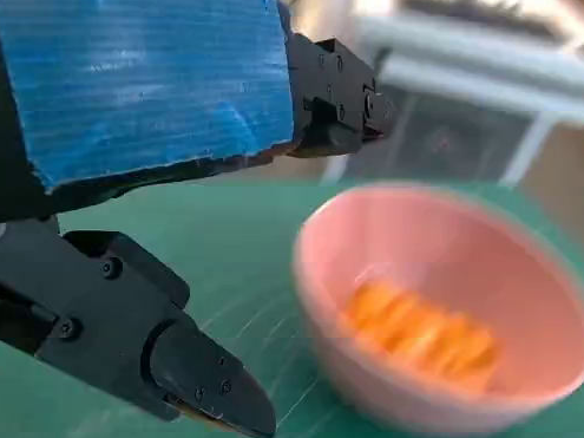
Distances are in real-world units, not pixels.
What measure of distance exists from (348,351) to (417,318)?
8.1cm

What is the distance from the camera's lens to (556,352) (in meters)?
0.286

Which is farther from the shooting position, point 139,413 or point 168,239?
point 168,239

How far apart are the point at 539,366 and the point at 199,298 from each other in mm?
249

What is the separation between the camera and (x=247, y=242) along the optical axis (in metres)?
0.438

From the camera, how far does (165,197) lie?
0.472m

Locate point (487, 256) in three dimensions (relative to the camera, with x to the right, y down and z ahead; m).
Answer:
(0.149, 0.029, 0.349)

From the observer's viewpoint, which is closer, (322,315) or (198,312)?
(322,315)

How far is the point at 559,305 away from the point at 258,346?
8.38 inches

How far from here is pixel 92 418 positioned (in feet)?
0.927

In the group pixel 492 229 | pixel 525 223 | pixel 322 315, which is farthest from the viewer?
pixel 525 223

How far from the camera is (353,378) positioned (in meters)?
0.253

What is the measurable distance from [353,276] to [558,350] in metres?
0.142

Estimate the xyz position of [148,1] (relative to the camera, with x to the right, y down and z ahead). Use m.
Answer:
(-0.020, -0.031, 0.066)

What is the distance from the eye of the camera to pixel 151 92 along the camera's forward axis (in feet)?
0.219

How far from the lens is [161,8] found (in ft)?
0.220

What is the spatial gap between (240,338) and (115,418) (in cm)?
10.2

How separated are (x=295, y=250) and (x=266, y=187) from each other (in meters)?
0.108

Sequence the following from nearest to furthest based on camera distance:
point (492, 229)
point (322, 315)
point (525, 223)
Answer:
1. point (322, 315)
2. point (492, 229)
3. point (525, 223)

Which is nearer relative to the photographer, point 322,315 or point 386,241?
point 322,315

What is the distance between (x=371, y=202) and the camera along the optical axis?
1.140ft

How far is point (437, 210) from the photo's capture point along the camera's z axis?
14.07 inches

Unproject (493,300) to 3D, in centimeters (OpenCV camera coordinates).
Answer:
(15.1, 6.1, 34.2)
